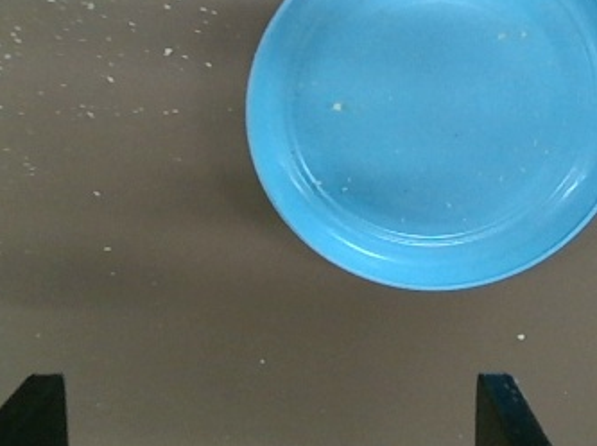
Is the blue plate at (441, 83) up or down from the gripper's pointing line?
up
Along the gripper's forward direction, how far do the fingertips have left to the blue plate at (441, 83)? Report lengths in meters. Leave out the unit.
0.211
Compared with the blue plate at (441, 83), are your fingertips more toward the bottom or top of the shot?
bottom
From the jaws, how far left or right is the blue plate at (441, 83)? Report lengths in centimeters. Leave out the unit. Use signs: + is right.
7.5
